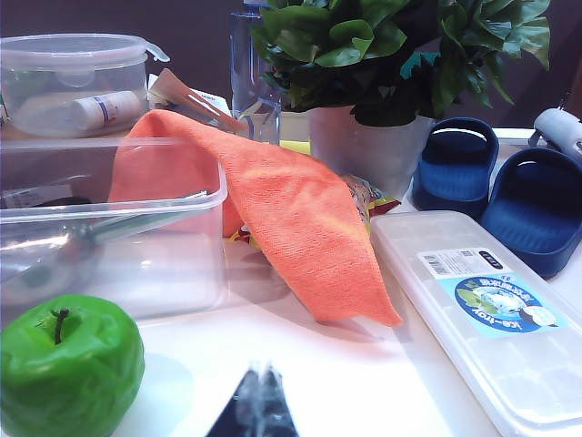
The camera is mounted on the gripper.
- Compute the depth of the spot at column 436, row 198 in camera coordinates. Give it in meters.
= 0.484
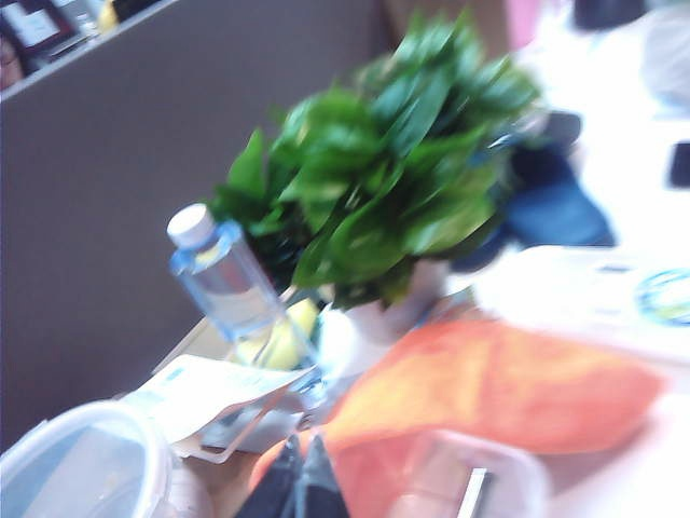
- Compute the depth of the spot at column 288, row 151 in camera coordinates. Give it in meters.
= 0.341
